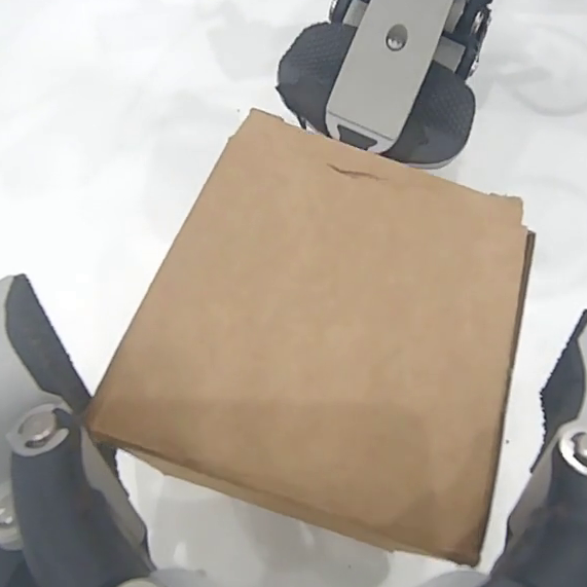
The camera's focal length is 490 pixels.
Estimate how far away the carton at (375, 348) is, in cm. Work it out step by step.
True span: about 8.2 cm
Edge pixels: (156, 274), (508, 393)
Span in the image = sqrt((508 - 156)^2 + (393 - 274)^2) = 372 px
Depth = focal length * true span / span in the image = 490 * 8.2 / 372 = 10.8 cm
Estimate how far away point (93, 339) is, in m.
0.182
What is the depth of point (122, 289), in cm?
19.2
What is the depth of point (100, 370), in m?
0.177
